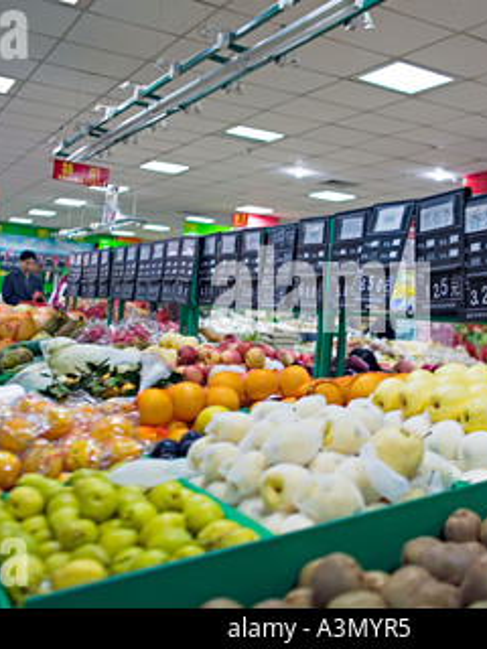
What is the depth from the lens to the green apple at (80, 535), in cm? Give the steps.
Edge pixels: (57, 539), (97, 526)
Actual size parallel to the image plane ~ 7.9 cm
Size in the image = sqrt((97 - 57)**2 + (539 - 526)**2) = 42 px
Focal length ~ 670 px
Distance from the camera = focal length * actual size / size in the image = 670 * 7.9 / 42 = 126.0 cm
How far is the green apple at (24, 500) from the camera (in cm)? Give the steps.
Edge pixels: (4, 502), (45, 502)
Actual size parallel to the image plane ~ 8.3 cm
Size in the image = 45 - 4 = 41 px
Distance from the camera = focal length * actual size / size in the image = 670 * 8.3 / 41 = 135.6 cm
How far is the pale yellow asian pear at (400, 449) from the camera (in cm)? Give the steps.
Edge pixels: (372, 437), (422, 462)
Actual size parallel to the image plane ~ 12.6 cm
Size in the image = sqrt((422 - 372)**2 + (462 - 437)**2) = 56 px
Distance from the camera = focal length * actual size / size in the image = 670 * 12.6 / 56 = 150.8 cm
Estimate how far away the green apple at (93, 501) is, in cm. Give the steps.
Edge pixels: (95, 477), (96, 521)
Actual size parallel to the image plane ~ 9.0 cm
Size in the image = sqrt((96 - 95)**2 + (521 - 477)**2) = 44 px
Distance from the camera = focal length * actual size / size in the image = 670 * 9.0 / 44 = 137.0 cm
